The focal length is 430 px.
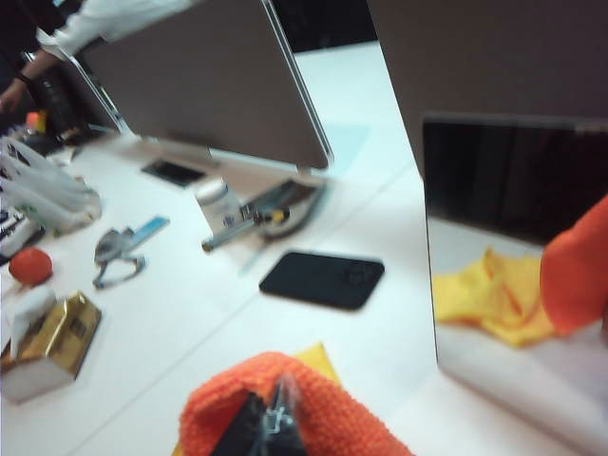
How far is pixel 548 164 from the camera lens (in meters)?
0.230

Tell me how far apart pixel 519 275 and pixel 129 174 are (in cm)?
124.9

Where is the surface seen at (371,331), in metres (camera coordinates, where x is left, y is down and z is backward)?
(-0.066, 0.110, -0.455)

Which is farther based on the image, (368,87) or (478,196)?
(368,87)

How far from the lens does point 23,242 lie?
3.619ft

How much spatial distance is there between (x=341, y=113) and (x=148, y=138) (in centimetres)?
80.5

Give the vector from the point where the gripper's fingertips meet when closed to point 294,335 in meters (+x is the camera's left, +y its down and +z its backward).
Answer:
(0.009, 0.087, -0.397)

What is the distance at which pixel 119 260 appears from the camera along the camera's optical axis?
839 mm

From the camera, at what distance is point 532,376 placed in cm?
30.8

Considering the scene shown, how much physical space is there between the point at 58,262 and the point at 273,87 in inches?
24.77

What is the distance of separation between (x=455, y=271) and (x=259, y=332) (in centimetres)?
27.8

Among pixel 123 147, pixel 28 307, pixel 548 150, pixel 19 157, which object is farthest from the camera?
pixel 123 147

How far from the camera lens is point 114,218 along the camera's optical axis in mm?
1046

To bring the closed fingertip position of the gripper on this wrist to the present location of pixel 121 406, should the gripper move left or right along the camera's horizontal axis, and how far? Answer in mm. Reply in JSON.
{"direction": "left", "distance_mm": 212}

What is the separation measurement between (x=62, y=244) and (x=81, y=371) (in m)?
0.545

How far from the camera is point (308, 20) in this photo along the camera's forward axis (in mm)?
1989

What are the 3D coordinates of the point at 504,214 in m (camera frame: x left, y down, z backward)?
(-0.120, -0.008, -0.266)

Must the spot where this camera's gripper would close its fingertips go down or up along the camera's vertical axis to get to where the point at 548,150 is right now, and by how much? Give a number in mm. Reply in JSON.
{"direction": "up", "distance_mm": 77}

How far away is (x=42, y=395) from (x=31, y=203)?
1.971 feet

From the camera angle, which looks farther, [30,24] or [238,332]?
[30,24]

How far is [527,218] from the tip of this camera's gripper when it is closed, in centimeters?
21.4

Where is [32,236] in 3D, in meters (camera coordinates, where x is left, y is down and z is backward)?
(0.722, 0.025, -1.133)

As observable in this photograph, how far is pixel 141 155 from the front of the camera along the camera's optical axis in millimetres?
1442

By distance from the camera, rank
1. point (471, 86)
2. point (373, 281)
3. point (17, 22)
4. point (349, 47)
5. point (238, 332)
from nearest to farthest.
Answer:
point (471, 86) < point (373, 281) < point (238, 332) < point (349, 47) < point (17, 22)

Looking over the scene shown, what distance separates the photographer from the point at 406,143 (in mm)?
771

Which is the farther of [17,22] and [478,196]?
[17,22]

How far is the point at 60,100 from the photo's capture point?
6.630 ft
